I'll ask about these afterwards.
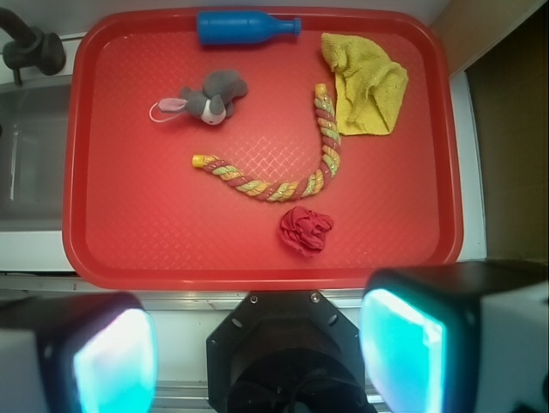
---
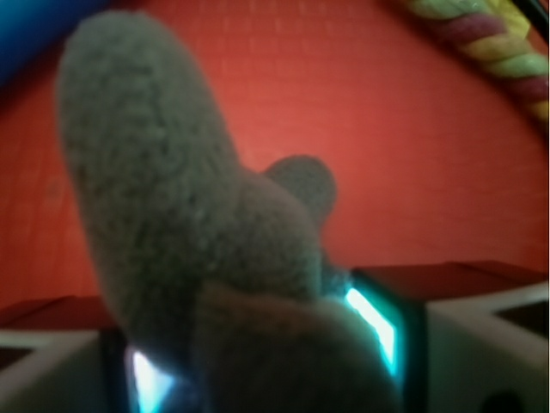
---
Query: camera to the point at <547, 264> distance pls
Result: About 3.3 in.
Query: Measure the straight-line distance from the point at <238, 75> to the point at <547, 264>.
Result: About 4.7 in.
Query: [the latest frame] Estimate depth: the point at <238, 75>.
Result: About 3.5 in.
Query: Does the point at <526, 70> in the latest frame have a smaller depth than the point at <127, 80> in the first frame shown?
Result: Yep.
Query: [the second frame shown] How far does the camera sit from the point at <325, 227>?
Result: About 3.2 in.
